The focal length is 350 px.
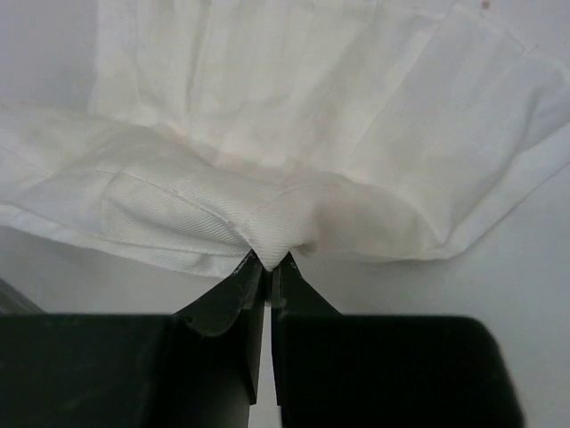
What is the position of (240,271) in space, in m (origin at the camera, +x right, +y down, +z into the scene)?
(-0.015, 0.017, 0.114)

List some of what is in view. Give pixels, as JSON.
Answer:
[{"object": "hem", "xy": [269, 260]}]

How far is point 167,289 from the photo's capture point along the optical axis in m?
0.391

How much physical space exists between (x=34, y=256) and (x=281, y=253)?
48.8 centimetres

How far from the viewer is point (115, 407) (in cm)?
3.0

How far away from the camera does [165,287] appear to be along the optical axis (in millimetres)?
392

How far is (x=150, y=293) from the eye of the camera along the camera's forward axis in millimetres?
401

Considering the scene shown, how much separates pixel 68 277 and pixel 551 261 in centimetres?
52.4

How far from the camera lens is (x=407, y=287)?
292 mm

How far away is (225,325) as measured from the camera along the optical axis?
0.233 feet

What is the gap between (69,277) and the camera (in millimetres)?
454

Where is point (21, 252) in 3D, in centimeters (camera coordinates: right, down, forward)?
(-37.3, 4.7, 48.8)

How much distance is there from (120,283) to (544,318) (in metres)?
0.424

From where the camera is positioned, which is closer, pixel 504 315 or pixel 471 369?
pixel 471 369

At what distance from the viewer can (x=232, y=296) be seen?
0.093 metres

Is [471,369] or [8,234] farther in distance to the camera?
[8,234]

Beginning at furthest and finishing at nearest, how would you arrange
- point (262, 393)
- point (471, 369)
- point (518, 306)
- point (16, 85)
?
point (16, 85) → point (262, 393) → point (518, 306) → point (471, 369)

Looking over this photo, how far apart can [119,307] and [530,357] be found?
41.8 centimetres
